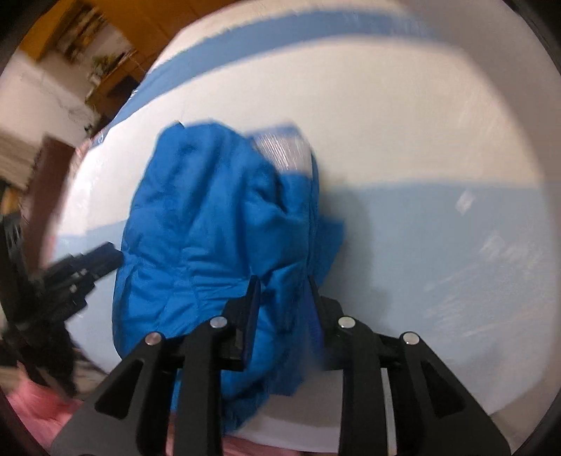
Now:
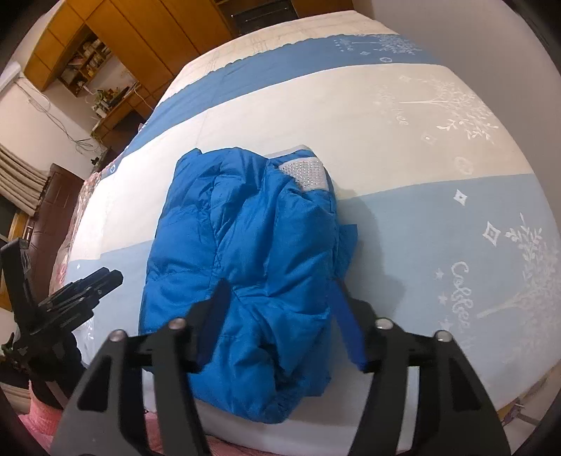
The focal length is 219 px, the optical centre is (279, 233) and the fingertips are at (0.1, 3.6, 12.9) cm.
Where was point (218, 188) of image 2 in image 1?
[188, 174]
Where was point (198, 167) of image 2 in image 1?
[174, 146]
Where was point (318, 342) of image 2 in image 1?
[290, 344]
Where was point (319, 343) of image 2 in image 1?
[292, 344]
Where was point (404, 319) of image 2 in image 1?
[387, 330]
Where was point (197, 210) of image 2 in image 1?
[166, 197]
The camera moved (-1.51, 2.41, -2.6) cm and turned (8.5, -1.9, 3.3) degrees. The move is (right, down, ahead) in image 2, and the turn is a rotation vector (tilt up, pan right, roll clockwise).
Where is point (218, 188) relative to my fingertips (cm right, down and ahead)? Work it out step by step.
Same point in image 1: (188, 174)
Lens distortion: too large to triangulate
Depth by eye ≈ 20.8 cm
Right of the camera ≈ -6.1 cm
Down from the camera ≈ -4.5 cm
Offset = (right, down, depth) − fingertips = (-6.1, -4.5, 20.8) − (0.1, 3.6, 12.9) = (-6.2, -8.1, 7.9) cm
Between the fingers? no
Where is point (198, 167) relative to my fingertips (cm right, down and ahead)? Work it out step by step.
Same point in image 1: (174, 146)
Lens distortion: too large to triangulate
Depth by eye ≈ 23.9 cm
Right of the camera ≈ -9.5 cm
Down from the camera ≈ -7.8 cm
Offset = (right, down, depth) − fingertips = (-9.5, -7.8, 23.9) − (0.1, 3.6, 12.9) = (-9.6, -11.4, 11.0) cm
Between the fingers? no
